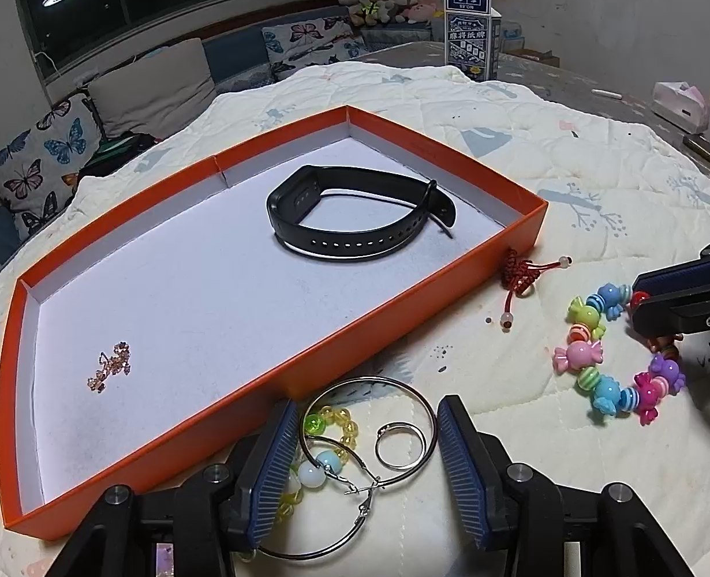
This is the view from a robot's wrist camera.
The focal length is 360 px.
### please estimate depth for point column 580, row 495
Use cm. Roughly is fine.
6

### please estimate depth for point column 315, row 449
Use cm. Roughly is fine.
12

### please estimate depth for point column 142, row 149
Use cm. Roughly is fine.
117

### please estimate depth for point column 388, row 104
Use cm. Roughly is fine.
32

